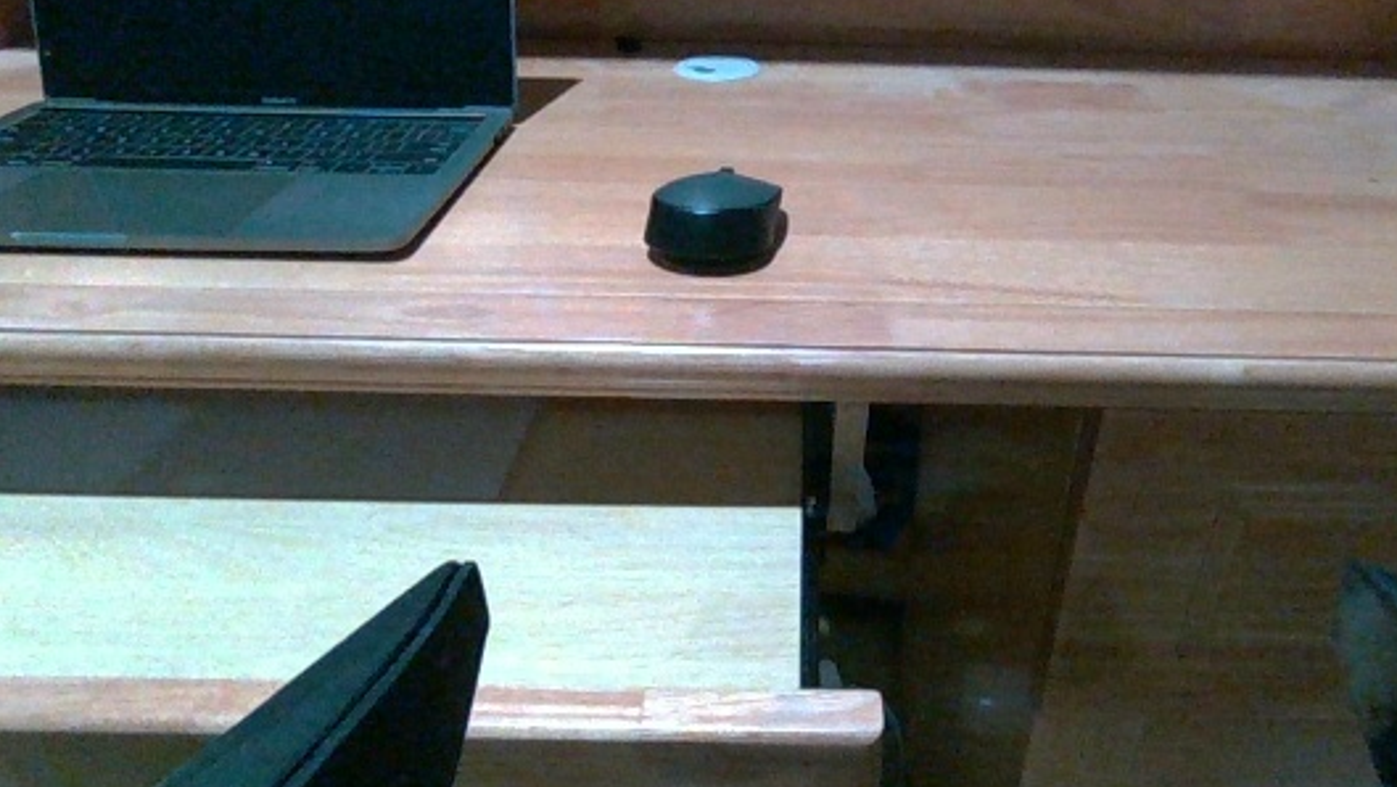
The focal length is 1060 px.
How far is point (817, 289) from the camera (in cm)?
46.2
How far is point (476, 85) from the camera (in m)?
0.661
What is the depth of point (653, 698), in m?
0.332
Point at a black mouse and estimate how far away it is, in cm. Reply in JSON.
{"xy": [714, 225], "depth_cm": 46.5}
